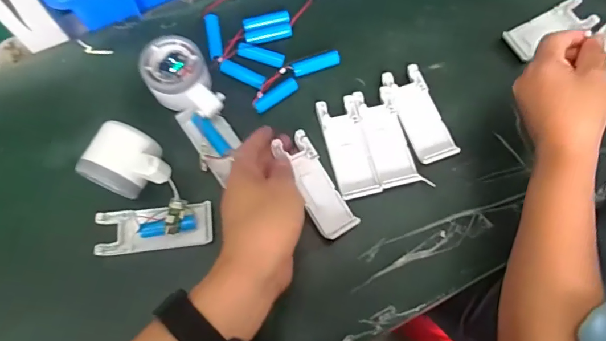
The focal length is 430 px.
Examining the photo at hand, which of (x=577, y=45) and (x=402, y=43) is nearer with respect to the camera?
(x=577, y=45)

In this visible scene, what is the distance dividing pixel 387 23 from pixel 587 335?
13.51 inches

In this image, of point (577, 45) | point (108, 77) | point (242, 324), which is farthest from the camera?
point (108, 77)

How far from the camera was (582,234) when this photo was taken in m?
0.327

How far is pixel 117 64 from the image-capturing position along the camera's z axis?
460mm

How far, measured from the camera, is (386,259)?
402mm

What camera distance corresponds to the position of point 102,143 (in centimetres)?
37.6

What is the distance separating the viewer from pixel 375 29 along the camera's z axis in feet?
1.545

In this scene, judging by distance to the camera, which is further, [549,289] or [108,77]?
[108,77]

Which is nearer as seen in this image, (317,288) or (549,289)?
(549,289)

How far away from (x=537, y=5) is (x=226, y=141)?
0.379 m

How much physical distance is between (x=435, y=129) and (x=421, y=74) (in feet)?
0.206

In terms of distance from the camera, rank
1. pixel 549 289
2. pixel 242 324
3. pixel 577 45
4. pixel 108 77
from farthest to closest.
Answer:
1. pixel 108 77
2. pixel 577 45
3. pixel 549 289
4. pixel 242 324

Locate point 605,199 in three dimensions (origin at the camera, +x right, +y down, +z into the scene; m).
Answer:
(0.295, 0.029, 0.420)

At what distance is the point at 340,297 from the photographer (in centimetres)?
40.0

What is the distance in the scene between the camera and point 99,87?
0.455 m

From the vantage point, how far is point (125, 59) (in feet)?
1.517

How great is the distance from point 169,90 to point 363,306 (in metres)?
0.269

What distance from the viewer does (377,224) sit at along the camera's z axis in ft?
1.341

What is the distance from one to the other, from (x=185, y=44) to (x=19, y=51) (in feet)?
0.661

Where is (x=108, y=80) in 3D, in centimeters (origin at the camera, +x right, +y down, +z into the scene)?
(-20.6, -9.5, 45.6)

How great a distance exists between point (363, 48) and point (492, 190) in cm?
19.7

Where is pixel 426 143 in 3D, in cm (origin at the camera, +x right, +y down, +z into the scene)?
(12.4, -2.6, 43.1)
